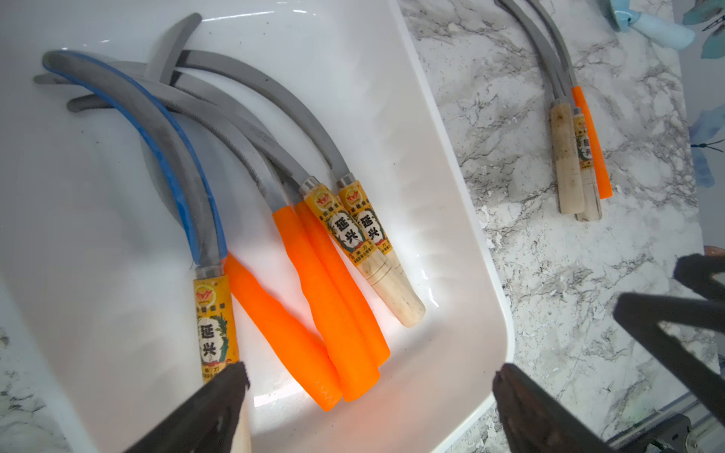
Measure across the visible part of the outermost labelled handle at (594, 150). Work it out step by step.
Actual size ≈ 14.5 cm
Edge pixels: (577, 85), (607, 198)
Size in pixels = √((607 − 577)² + (198 − 85)²) = 117 px
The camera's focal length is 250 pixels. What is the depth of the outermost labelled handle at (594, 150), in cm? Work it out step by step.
Depth = focal length × actual size / size in pixels = 250 × 14.5 / 117 = 31.0 cm
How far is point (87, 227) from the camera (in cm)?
16.9
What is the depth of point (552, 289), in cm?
31.8
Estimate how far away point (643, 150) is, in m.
0.399
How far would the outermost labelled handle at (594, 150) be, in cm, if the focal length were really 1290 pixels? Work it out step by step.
Depth = focal length × actual size / size in pixels = 1290 × 14.5 / 117 = 159.9 cm
